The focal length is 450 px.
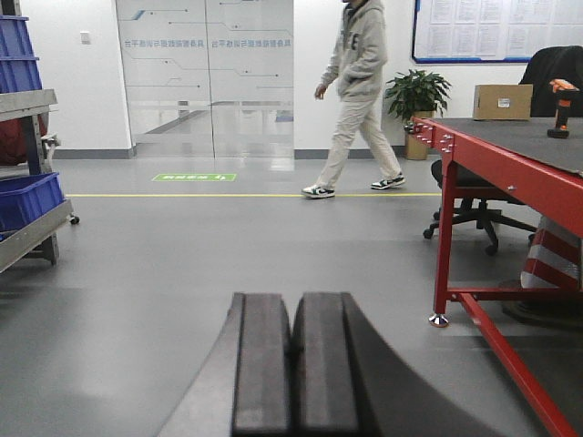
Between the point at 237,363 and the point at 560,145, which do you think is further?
the point at 560,145

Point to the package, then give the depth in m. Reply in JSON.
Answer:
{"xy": [502, 102], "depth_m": 1.972}

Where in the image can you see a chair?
(474, 205)

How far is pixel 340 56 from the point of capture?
338.3 centimetres

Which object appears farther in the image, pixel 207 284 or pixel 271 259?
pixel 271 259

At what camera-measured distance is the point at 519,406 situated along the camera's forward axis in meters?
1.364

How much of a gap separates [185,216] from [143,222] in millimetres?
273

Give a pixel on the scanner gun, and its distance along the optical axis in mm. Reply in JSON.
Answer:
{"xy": [560, 107], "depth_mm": 1451}

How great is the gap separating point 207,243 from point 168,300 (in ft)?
2.101

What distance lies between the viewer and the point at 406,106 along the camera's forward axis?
4.588m

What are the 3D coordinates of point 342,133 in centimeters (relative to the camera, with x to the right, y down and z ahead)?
(39.2, -51.9, 326.9)

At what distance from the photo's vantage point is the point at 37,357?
1631mm

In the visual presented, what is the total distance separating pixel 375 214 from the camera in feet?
9.990

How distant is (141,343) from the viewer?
169.3cm

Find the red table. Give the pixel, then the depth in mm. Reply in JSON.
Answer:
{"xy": [496, 167], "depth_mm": 1287}

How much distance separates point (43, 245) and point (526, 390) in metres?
2.227

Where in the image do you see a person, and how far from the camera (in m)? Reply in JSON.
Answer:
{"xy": [357, 91], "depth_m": 3.172}

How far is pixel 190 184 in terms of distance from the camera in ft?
12.822

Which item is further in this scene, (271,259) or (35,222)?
(271,259)

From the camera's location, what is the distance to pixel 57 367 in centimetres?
157.3

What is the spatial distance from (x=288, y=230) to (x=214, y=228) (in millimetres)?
473

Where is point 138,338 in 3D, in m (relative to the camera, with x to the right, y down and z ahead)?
(-0.572, 0.511, 1.725)
